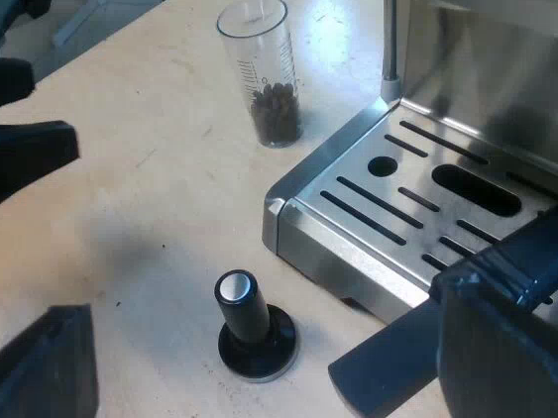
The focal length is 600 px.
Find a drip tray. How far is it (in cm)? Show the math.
Pixel: (421, 193)
Endpoints: (323, 286), (489, 143)
Span in pixels = sqrt((489 - 323)^2 + (286 - 143)^2) = 219 px
True span ≈ 13.8 cm
Depth = focal length * true span / span in pixels = 600 * 13.8 / 219 = 37.8 cm
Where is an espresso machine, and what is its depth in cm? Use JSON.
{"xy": [423, 215], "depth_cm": 36.0}
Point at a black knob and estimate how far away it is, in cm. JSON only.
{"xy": [259, 336], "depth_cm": 36.1}
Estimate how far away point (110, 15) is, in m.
2.250
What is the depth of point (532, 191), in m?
0.356
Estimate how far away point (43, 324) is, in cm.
9.4
